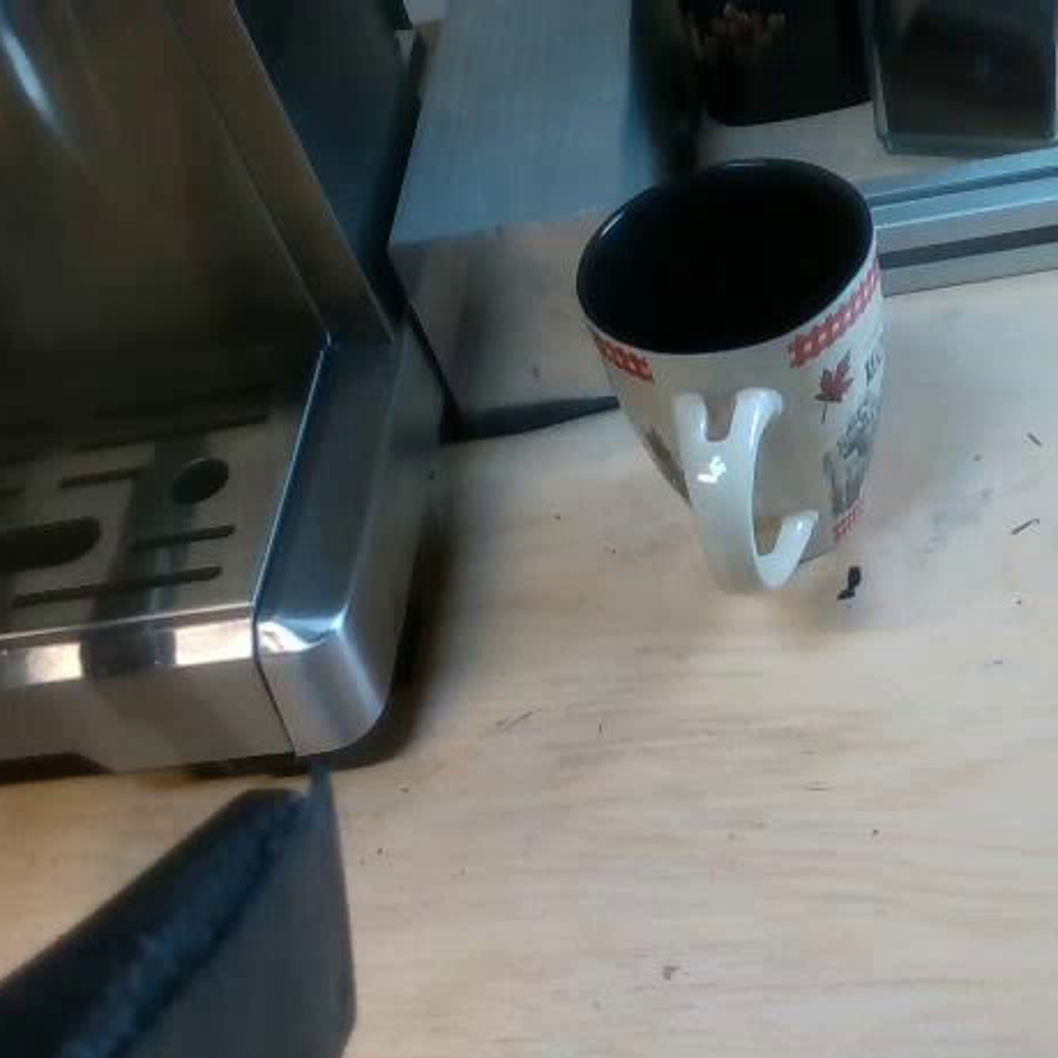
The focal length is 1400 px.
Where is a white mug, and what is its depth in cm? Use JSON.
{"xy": [747, 346], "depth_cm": 36.1}
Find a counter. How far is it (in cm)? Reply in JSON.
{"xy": [1013, 692], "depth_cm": 40.2}
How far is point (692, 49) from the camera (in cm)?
59.0
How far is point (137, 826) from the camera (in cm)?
43.7
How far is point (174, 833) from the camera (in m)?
0.432
